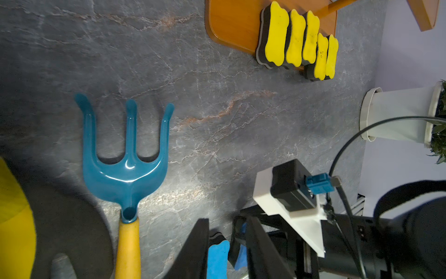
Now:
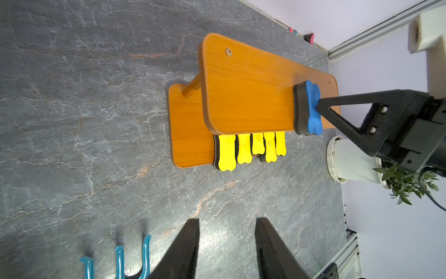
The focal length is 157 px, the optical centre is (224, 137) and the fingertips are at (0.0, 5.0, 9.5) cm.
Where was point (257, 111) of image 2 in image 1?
out of view
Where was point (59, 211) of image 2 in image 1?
[40, 22]
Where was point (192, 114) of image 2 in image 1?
out of view
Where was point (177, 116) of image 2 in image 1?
out of view
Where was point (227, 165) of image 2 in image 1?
[273, 56]
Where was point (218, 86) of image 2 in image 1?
out of view
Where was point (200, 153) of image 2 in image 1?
[242, 30]
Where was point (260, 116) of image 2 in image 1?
out of view
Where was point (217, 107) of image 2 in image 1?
out of view
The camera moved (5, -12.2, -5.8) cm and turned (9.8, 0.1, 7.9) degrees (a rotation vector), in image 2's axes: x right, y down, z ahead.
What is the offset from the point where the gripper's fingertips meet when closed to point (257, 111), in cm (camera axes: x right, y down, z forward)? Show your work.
Same point in image 1: out of view, so can't triangulate
Estimated depth ≈ 18.0 cm
Right of the camera ≈ 3.8 cm
Down from the camera ≈ -2.8 cm
Offset = (right, down, depth) − fingertips = (3.8, -2.8, 18.0) − (0.0, 5.0, 9.5) = (3.8, -7.8, 8.5) cm
Is that point where the fingertips would close? no
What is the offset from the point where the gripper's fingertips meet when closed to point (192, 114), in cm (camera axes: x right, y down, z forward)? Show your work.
Same point in image 1: out of view, so can't triangulate
Estimated depth ≈ 28.0 cm
Right of the camera ≈ -5.8 cm
Down from the camera ≈ -3.9 cm
Offset = (right, down, depth) − fingertips = (-5.8, -3.9, 28.0) − (0.0, 5.0, 9.5) = (-5.8, -8.9, 18.5) cm
Is that point where the fingertips would close? no
